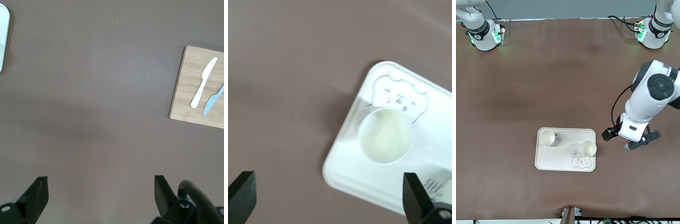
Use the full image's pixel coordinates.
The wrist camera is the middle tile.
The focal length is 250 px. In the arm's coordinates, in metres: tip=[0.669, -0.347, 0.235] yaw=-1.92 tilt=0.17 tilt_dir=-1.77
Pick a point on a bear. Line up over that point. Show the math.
Bear: pixel (400, 97)
Where the gripper would land: (314, 121)
Gap right in the picture ≈ 0.140 m
Gap up in the picture ≈ 0.035 m
Picture right, in the arm's axes = (cos(yaw), sin(yaw)) = (cos(-1.92), sin(-1.92)) = (-0.342, -0.940)
Picture up, in the arm's axes = (-sin(yaw), cos(yaw)) = (0.940, -0.342)
Move = gap right × picture right + gap up × picture up = 0.140 × (-0.342, -0.940) + 0.035 × (0.940, -0.342) = (-0.015, -0.144) m
New position = tip + move = (0.669, -0.347) + (-0.015, -0.144) = (0.654, -0.491) m
Distance to move = √((-0.015)² + (-0.144)²) = 0.145 m
Lined up before the move (within 0.02 m)? 0.145 ≥ 0.02, so no
